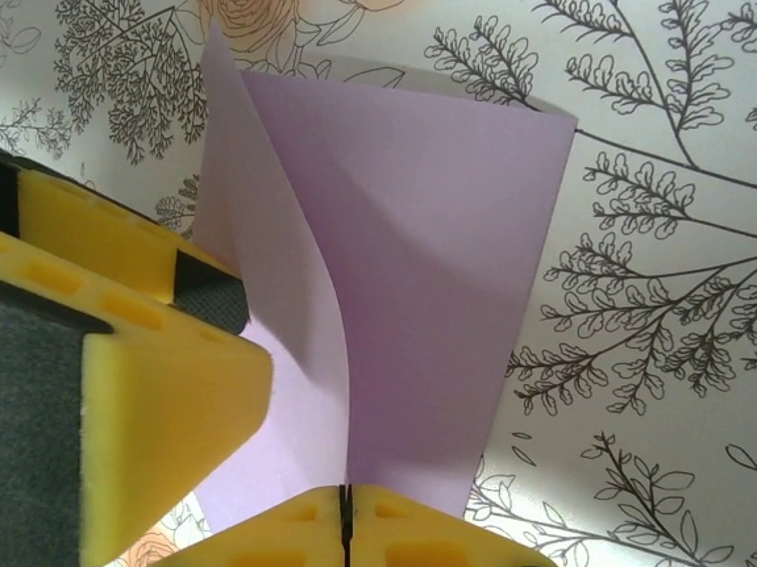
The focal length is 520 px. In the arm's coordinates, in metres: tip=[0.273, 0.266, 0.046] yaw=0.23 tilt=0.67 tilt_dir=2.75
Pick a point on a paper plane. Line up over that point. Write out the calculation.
Paper plane: at (441, 263)
Spot straight below the gripper: (419, 457)
Gap right in the image ≈ 0.005 m
Gap up in the image ≈ 0.045 m
Image right, in the arm's axes = (cos(yaw), sin(yaw)) = (cos(0.23), sin(0.23)) = (0.974, 0.228)
Image up, in the arm's axes = (-sin(yaw), cos(yaw)) = (-0.228, 0.974)
Move = gap right × image right + gap up × image up = 0.005 × (0.974, 0.228) + 0.045 × (-0.228, 0.974) = (-0.005, 0.045) m
Goal = tip + move = (0.273, 0.266) + (-0.005, 0.045) = (0.268, 0.311) m
Distance to move = √((-0.005)² + 0.045²) = 0.045 m
Lined up to begin with (within 0.02 m)? 0.045 ≥ 0.02, so no
